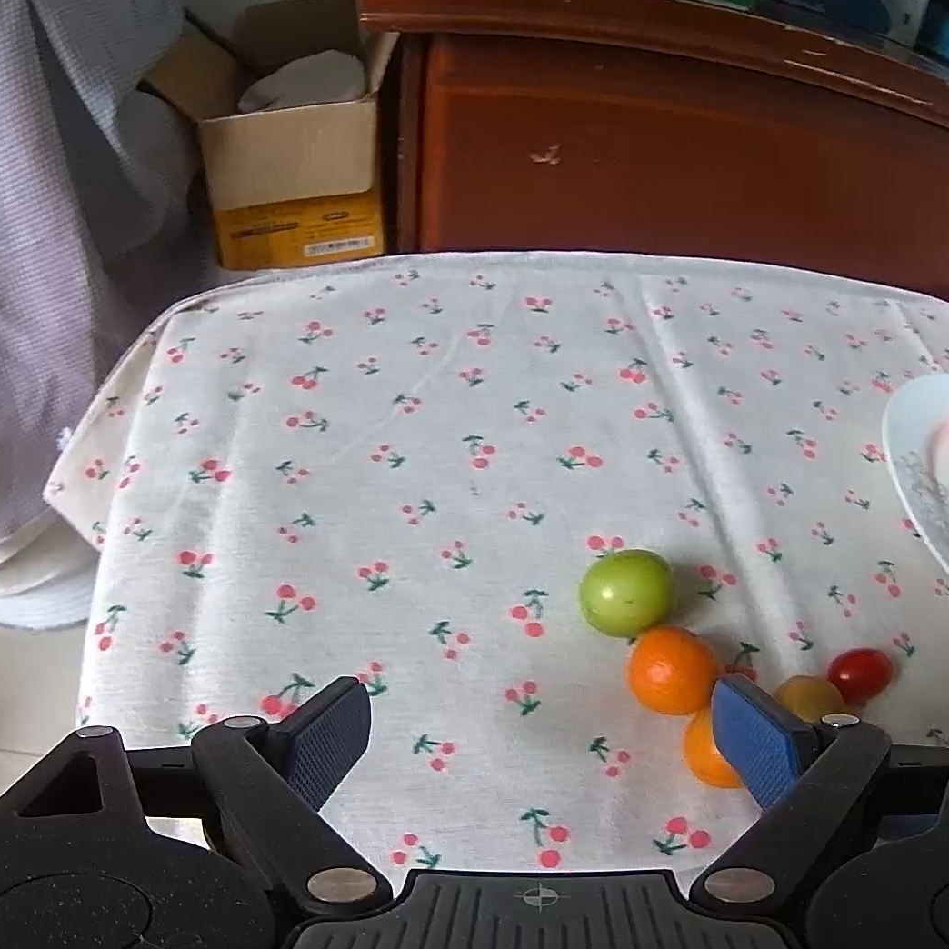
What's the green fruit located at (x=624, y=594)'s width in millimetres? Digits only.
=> 31
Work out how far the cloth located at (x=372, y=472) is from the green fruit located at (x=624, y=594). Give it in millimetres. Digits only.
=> 113
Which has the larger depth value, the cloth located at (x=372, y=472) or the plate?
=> plate
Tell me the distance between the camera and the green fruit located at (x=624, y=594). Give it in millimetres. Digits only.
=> 215
